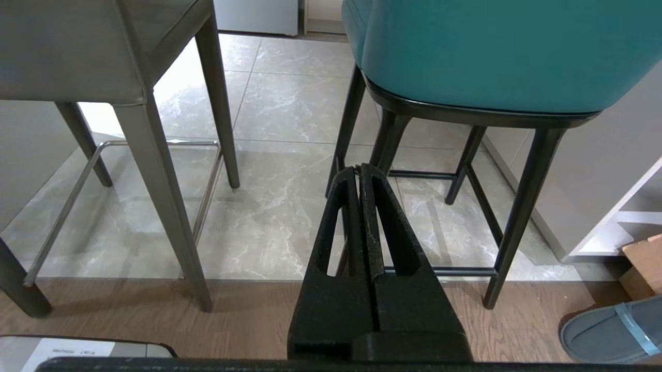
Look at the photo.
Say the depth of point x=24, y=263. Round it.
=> around 84 centimetres
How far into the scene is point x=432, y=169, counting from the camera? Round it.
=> around 126 centimetres
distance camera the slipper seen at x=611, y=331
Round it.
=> around 73 centimetres
